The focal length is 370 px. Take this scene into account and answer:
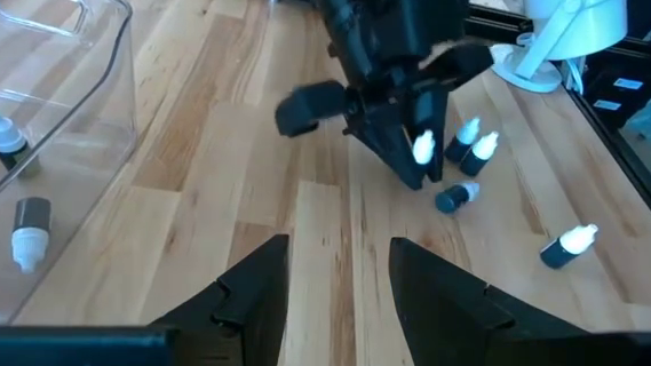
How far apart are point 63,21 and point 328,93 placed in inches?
13.24

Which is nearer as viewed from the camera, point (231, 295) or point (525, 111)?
point (231, 295)

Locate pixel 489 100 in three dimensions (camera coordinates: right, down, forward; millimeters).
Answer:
(203, -103, 468)

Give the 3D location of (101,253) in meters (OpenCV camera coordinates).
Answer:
(-0.146, 0.046, 0.234)

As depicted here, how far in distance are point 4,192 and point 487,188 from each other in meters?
0.395

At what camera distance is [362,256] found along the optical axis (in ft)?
0.908

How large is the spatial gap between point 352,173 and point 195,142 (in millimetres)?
141

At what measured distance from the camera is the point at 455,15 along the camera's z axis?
253 mm

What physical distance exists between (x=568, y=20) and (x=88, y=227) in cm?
52.6

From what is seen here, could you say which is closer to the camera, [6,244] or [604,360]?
[604,360]

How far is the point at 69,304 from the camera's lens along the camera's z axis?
0.210m

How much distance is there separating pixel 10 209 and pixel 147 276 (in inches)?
4.21

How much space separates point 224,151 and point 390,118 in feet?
0.465

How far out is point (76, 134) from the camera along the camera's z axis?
294mm

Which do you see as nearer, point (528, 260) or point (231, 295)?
point (231, 295)

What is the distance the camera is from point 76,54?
1.183ft

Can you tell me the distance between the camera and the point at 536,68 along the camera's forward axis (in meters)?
0.484

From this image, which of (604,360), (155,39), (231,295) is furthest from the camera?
(155,39)

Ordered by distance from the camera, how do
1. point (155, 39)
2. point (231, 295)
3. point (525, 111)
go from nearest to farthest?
1. point (231, 295)
2. point (155, 39)
3. point (525, 111)

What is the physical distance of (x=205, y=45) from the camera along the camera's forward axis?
420mm

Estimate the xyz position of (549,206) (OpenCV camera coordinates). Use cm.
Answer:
(21.4, 2.3, 36.0)

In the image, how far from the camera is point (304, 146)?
13.45 inches

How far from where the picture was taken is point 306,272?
258mm
